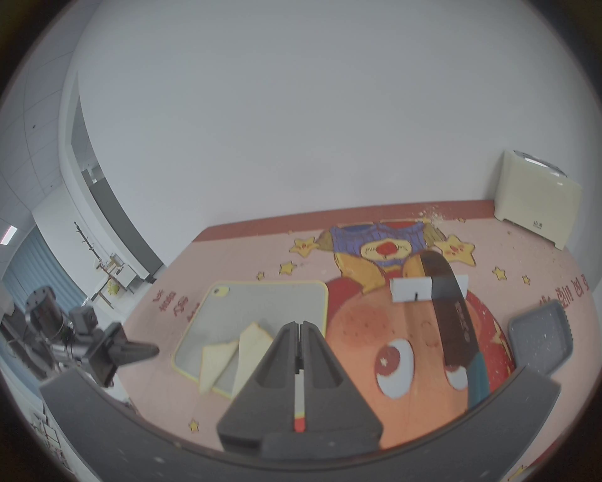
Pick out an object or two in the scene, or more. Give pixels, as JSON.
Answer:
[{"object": "grey plate", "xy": [540, 338]}, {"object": "black blade", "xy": [448, 308]}]

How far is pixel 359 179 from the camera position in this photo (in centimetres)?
39.2

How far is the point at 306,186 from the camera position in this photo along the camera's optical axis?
442mm

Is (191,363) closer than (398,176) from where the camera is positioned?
Yes

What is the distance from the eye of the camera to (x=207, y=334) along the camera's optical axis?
0.239m

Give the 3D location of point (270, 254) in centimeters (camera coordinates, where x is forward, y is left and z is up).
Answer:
(37.6, 7.0, -3.2)

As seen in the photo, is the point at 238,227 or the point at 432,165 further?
the point at 238,227

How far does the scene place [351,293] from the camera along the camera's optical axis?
241 millimetres

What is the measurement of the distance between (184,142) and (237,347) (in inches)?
25.11

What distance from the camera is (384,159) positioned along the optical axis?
0.344 meters

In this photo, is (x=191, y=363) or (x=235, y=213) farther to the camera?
(x=235, y=213)

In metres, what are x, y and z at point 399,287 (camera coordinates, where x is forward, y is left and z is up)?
(0.202, -0.138, -0.065)

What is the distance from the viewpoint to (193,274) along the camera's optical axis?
0.402 m

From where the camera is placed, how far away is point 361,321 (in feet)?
0.663

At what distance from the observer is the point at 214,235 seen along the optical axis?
1.820ft

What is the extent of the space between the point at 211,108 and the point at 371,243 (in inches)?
22.27

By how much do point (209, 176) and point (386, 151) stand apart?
55.1 cm

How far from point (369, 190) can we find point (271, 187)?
27.9 centimetres
